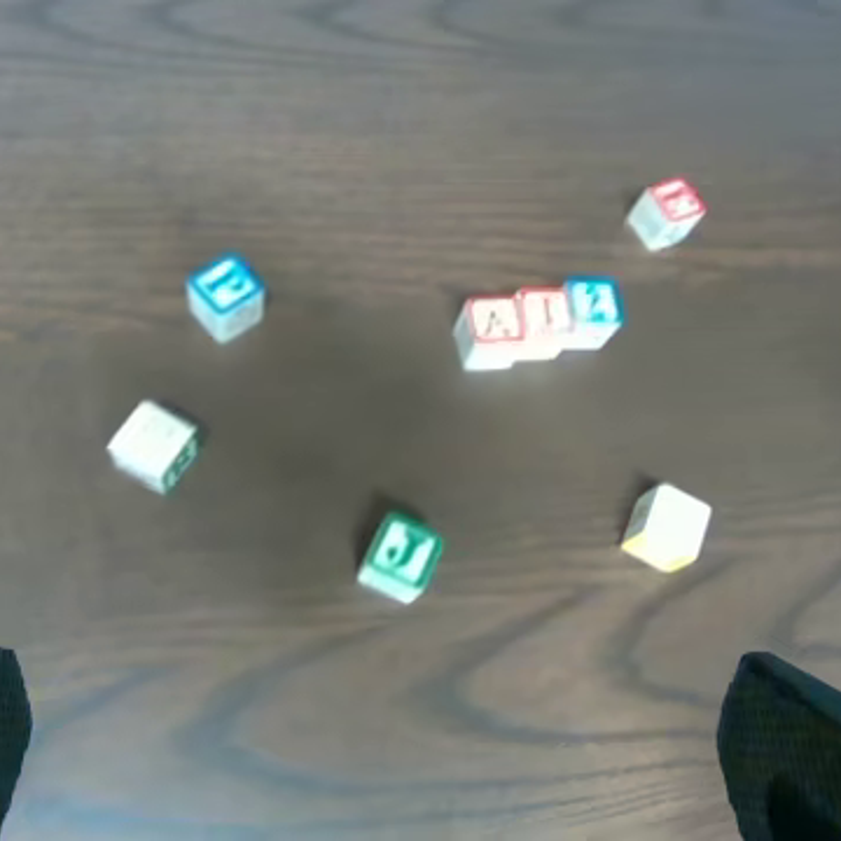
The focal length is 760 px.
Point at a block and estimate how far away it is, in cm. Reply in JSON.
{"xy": [659, 540], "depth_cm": 38.6}
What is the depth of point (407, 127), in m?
0.508
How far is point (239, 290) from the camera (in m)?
0.404
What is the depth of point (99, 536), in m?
0.371
